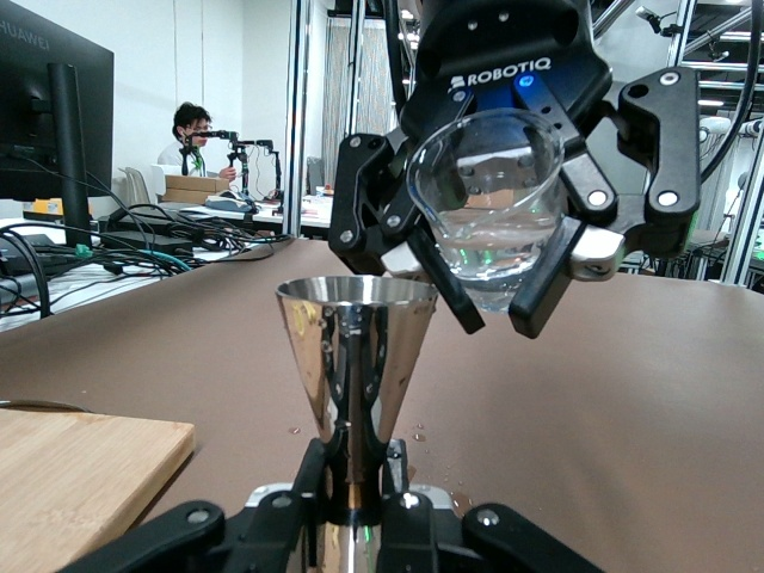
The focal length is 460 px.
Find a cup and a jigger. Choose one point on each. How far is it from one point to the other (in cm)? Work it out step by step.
Cup: pixel (484, 176), depth ≈ 18.1 cm
Jigger: pixel (356, 328), depth ≈ 11.2 cm
Gap in the image plane ≈ 7.1 cm
Depth gap = 18.1 − 11.2 = 6.9 cm
Straight-line distance = √(gap in the image plane² + depth gap²) = √(7.1² + 6.9²) = 9.9 cm
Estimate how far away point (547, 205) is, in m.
0.173
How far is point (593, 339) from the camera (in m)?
0.627
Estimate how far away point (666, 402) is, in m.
0.445
